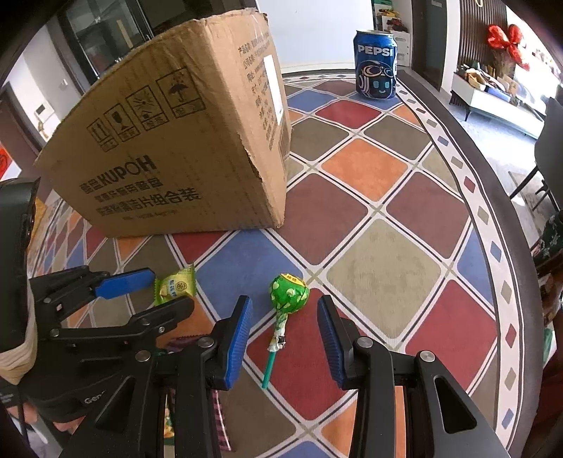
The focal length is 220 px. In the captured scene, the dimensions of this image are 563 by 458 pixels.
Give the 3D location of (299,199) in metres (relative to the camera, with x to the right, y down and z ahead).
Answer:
(0.012, -0.036, 0.179)

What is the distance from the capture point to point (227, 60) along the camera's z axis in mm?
64

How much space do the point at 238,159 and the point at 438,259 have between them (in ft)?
0.494

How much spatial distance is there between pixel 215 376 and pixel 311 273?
98mm

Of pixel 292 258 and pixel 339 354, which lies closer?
pixel 339 354

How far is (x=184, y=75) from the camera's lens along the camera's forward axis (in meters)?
0.060

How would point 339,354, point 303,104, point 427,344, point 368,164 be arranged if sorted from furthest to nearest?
point 303,104 > point 368,164 > point 427,344 > point 339,354

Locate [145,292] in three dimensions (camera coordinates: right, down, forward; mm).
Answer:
(-128, 46, 167)

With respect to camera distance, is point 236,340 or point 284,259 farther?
point 284,259

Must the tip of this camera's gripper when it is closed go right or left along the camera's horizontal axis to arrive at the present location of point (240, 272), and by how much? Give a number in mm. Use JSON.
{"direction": "left", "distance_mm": 34}

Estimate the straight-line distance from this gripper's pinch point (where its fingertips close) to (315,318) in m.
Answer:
0.022

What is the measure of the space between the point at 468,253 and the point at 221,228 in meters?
0.202

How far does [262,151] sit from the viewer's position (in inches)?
4.49

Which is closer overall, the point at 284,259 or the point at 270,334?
the point at 270,334

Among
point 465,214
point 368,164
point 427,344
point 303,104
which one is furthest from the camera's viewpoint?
point 303,104

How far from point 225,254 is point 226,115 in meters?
0.112

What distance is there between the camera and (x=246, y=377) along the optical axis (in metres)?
0.121

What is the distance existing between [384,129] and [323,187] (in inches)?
4.72

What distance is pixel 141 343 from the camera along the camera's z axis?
9.0cm

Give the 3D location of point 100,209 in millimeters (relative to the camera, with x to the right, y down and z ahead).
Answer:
(-174, -31, 149)

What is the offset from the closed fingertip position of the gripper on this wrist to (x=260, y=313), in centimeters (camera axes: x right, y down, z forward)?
(-1.8, 1.1, 1.2)

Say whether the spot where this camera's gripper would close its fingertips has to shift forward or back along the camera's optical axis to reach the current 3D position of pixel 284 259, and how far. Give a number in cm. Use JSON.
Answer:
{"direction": "forward", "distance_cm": 2.8}

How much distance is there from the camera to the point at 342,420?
0.316 ft

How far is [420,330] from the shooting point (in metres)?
0.113

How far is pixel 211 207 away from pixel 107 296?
0.113 metres

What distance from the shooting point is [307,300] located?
0.418 feet

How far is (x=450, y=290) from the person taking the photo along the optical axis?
119 mm
